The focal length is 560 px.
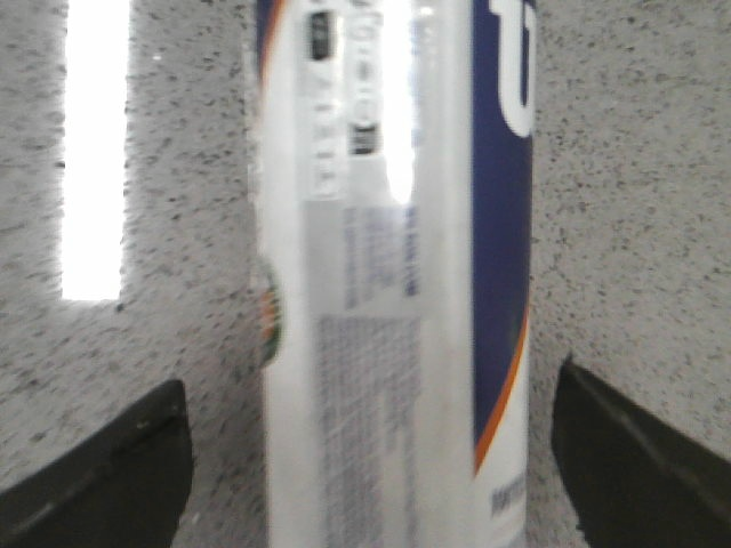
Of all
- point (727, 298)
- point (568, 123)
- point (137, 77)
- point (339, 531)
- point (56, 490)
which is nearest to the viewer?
point (56, 490)

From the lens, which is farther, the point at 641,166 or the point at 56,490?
the point at 641,166

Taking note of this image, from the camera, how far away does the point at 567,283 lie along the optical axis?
21.7cm

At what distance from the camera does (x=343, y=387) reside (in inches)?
3.58

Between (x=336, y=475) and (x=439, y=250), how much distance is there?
0.135ft

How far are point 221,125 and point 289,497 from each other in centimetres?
12.2

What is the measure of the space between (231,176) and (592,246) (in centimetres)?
13.8

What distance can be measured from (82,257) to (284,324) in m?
0.110

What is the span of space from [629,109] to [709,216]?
0.189 feet

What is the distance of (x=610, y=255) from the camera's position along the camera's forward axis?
8.69 inches

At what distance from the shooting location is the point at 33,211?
169mm

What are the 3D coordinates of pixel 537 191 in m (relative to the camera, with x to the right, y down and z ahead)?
(0.065, -0.026, 0.210)

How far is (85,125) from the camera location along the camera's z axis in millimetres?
170

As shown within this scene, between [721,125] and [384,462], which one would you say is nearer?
[384,462]

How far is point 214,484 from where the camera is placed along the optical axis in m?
0.190

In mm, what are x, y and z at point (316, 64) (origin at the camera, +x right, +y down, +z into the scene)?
(-7, -29, 83)

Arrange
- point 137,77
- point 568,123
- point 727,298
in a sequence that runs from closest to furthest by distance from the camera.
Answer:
point 137,77 → point 568,123 → point 727,298

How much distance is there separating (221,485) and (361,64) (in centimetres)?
15.7

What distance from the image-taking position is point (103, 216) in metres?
0.174

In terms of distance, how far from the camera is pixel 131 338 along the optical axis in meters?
0.179

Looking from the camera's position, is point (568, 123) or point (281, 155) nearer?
point (281, 155)

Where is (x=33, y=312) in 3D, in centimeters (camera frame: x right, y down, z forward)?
(-9.9, 1.6, 17.1)

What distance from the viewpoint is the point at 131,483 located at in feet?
0.292
